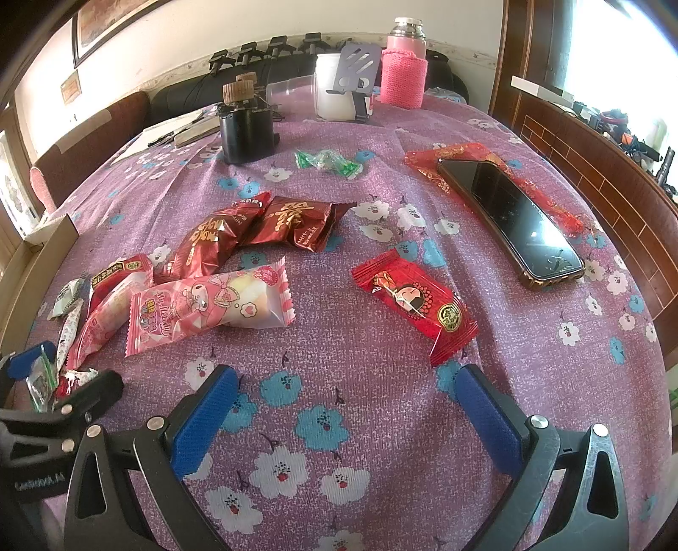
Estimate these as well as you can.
Input: Compute the depth of the spot at pixel 229,489 in camera coordinates. A rough figure will do.
Output: about 8 cm
Input: Need depth of the spot at pixel 333,274 from the camera. A rough figure will do.
Output: about 15 cm
Input: What's the distance from my viewpoint to the spot at pixel 511,207? A rough figure will do.
Output: about 18 cm
Input: So how far away from us is the spot at pixel 251,313 in this picture? A rough figure will do.
Output: about 12 cm
